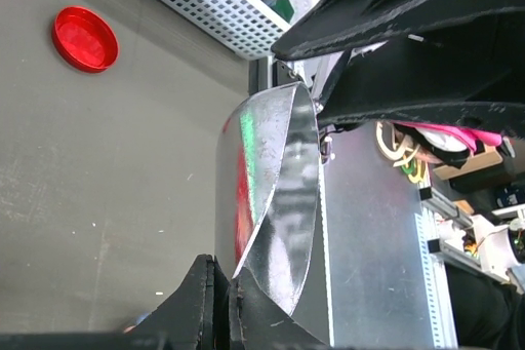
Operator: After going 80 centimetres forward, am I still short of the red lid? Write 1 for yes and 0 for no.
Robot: 0
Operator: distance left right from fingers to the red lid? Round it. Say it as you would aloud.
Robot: Left by fourteen centimetres
